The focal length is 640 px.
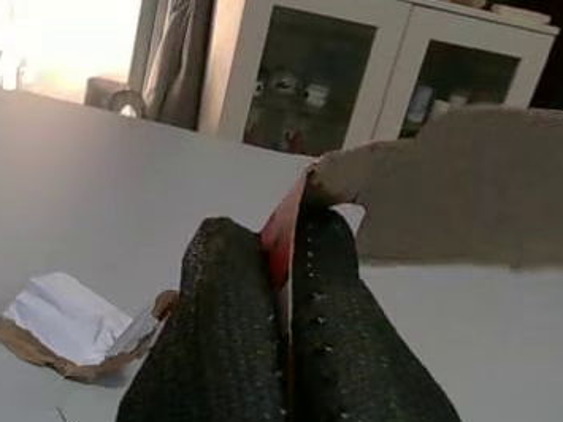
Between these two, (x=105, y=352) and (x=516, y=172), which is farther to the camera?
(x=105, y=352)

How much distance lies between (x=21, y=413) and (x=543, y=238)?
0.651 feet

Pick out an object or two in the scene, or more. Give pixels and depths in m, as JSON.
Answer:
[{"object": "paper scrap", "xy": [73, 322], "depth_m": 0.286}, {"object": "wrapper", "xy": [536, 184], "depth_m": 0.104}]

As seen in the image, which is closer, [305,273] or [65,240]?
[305,273]

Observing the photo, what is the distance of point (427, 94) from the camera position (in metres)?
1.49

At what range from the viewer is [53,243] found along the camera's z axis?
358 mm

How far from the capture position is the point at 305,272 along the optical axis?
0.08 meters

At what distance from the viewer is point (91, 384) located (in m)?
0.26

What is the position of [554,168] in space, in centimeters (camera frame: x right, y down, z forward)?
(4.1, -0.6, 10.1)

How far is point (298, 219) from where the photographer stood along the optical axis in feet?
0.32

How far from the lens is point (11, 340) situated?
0.882 feet

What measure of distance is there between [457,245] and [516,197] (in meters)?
0.01

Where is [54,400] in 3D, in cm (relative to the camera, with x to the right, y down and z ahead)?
(-9.0, 7.5, 24.6)

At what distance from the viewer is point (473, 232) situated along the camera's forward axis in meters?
0.11

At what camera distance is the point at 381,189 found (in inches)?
3.96

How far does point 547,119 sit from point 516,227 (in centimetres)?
2.6

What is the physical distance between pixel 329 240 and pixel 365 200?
12mm

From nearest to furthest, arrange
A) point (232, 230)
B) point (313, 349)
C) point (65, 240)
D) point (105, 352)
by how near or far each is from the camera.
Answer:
point (313, 349)
point (232, 230)
point (105, 352)
point (65, 240)
